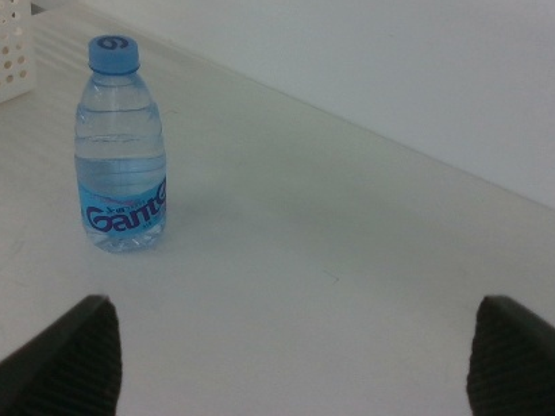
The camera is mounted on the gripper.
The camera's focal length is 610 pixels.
Operator: What's the minimum gripper opening that fits around the bottle, in millimeters? Answer in JSON.
Robot: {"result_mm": 60}
Operator: Please report the distance between the lens and the bottle. Measure in millimeters. Answer in JSON.
Robot: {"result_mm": 415}
